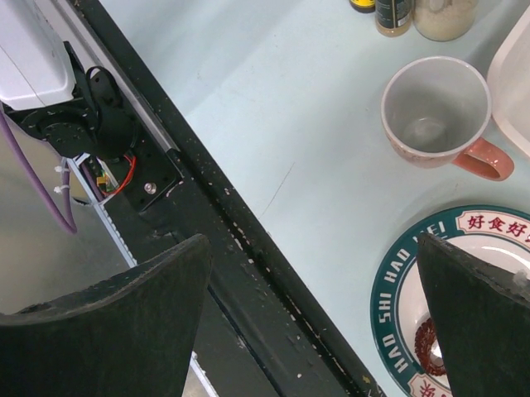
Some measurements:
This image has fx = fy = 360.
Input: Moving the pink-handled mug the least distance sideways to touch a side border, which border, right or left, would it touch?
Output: right
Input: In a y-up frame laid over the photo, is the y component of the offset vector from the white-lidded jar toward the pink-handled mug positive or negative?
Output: negative
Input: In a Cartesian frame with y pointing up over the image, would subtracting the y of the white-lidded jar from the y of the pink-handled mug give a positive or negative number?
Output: negative
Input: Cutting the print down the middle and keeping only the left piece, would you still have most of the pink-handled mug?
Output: no
